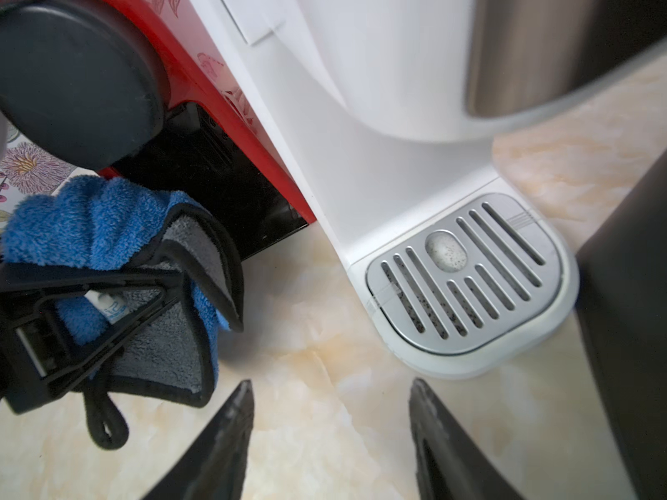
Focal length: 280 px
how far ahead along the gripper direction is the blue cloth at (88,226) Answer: Something like 6.3 cm.
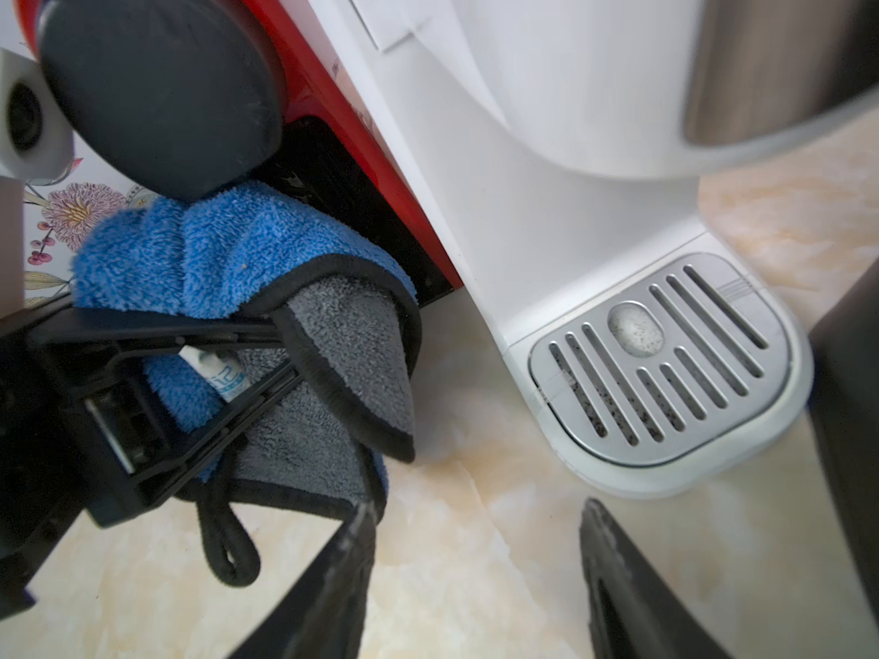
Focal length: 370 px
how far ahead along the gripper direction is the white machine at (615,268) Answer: Something like 11.4 cm.
